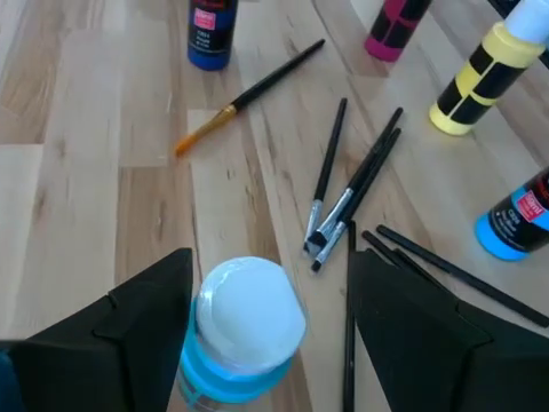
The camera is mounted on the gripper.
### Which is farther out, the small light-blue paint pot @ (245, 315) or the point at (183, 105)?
point at (183, 105)

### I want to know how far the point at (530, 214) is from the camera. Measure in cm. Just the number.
21.2

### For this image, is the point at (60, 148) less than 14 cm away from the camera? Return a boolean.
false

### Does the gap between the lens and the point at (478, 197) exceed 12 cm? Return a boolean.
true

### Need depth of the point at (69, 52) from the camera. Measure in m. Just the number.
0.258

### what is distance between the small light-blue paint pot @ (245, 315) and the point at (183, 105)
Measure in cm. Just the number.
20.0

